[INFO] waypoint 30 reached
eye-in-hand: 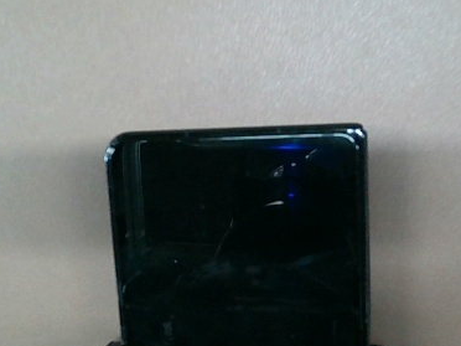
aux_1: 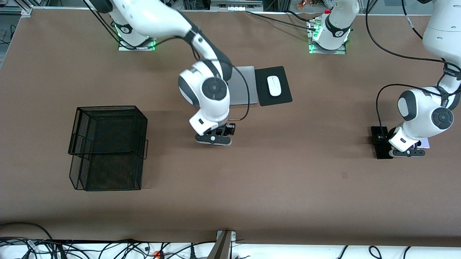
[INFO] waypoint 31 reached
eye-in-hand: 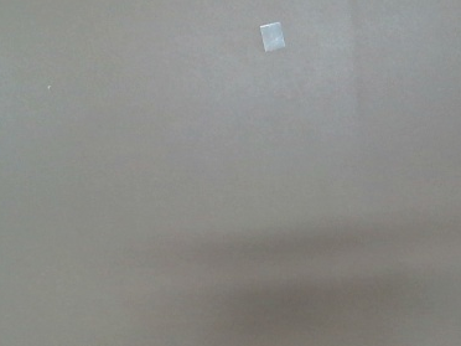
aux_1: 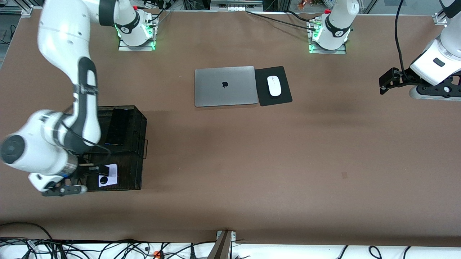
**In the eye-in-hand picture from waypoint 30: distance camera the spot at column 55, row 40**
Somewhere near 0.14 meters.

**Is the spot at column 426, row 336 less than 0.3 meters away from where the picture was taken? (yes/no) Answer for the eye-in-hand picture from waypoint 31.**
no

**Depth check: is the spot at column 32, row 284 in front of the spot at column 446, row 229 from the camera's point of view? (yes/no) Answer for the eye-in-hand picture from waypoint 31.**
no

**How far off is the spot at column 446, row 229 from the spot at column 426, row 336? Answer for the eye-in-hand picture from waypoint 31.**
Straight line: 0.13 meters.

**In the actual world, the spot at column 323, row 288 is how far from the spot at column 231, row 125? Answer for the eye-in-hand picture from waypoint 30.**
About 0.05 meters apart.

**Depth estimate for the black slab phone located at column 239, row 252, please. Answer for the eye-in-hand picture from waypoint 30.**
Estimated at 0.13 meters.

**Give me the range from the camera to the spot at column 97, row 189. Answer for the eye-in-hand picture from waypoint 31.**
I'd say 0.61 meters.

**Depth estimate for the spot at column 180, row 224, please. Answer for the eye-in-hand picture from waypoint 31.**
The depth is 0.60 meters.

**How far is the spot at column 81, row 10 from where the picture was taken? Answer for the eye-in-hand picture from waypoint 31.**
0.59 meters, roughly.

